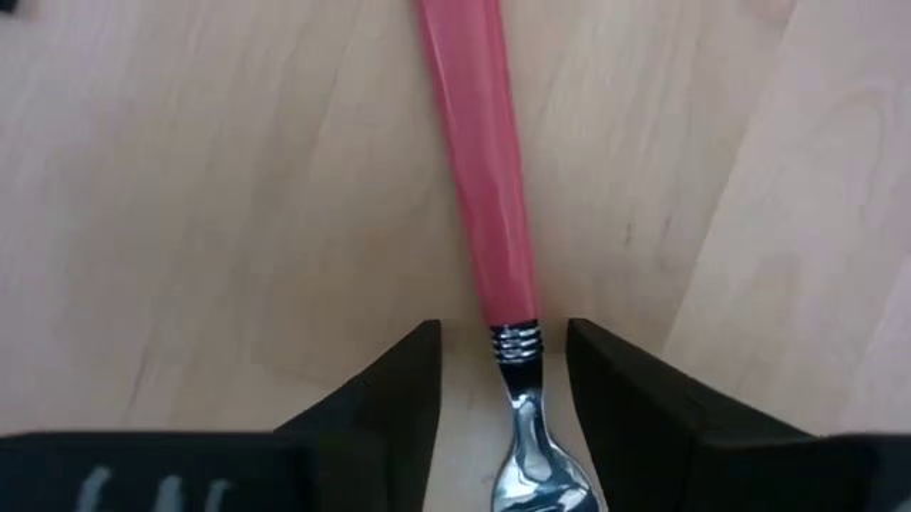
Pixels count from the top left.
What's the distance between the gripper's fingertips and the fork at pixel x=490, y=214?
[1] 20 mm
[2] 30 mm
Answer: [2] 30 mm
